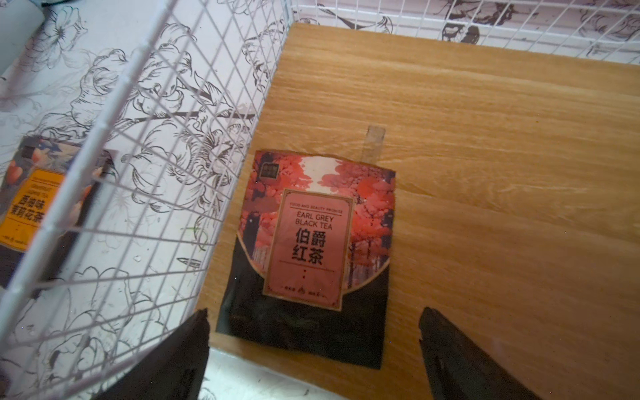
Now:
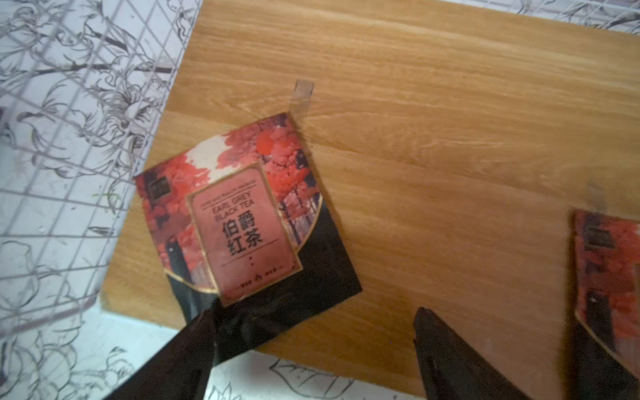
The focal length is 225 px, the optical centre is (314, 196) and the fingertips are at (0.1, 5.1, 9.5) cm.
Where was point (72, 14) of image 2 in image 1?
[167, 70]
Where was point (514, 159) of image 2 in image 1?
[602, 205]
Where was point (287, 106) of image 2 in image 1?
[360, 151]
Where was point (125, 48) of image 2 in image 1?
[210, 98]
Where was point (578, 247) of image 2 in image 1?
out of view
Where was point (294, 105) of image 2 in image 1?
[367, 149]
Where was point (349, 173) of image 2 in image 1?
[425, 216]
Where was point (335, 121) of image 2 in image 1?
[407, 164]
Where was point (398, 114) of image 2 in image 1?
[471, 159]
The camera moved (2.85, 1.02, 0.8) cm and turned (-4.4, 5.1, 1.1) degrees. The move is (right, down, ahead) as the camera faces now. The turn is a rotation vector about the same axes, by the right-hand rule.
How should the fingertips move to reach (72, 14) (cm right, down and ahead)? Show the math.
In image 1: (167, 70)
Lens distortion: small
With the camera's turn undone = (167, 70) rotated by (4.4, -5.1, -1.1) degrees = (125, 40)
Disparity in x = 125 − 72 = 53 px
Pixels from centre = 125 − 314 = -189 px
Depth = (focal length × move right − pixels from centre × move ahead) ÷ disparity = (225 × 2.85 − (-189) × 0.8) ÷ 53 = (641.25 − (-151.2)) ÷ 53 = 792.45 ÷ 53 = 15.0 cm
Right of the camera ≈ -16.2 cm
Down from the camera ≈ -11.4 cm
Offset = (right, down, depth) − fingertips = (-16.2, -11.4, 15.0) − (0.1, 5.1, 9.5) = (-16.3, -16.5, 5.5) cm
Would the fingertips close on that exact spot? no
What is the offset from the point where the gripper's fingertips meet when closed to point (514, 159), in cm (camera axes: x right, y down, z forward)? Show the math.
In image 1: (602, 205)
Lens distortion: small
With the camera's turn undone = (602, 205) rotated by (4.4, -5.1, -1.1) degrees = (555, 183)
Disparity in x = 555 − 514 = 41 px
Pixels from centre = 555 − 314 = 241 px
Depth = (focal length × move right − pixels from centre × move ahead) ÷ disparity = (225 × 2.85 − 241 × 0.8) ÷ 41 = (641.25 − 192.8) ÷ 41 = 448.45 ÷ 41 = 10.9 cm
Right of the camera = (x − centre x) × depth ÷ focal length = (514 − 314) × 10.9 ÷ 225 = 9.7 cm
Down from the camera = (y − centre y) × depth ÷ focal length = (159 − 196) × 10.9 ÷ 225 = -1.8 cm
Offset = (right, down, depth) − fingertips = (9.7, -1.8, 10.9) − (0.1, 5.1, 9.5) = (9.6, -6.9, 1.4) cm
Would the fingertips close on that exact spot? no
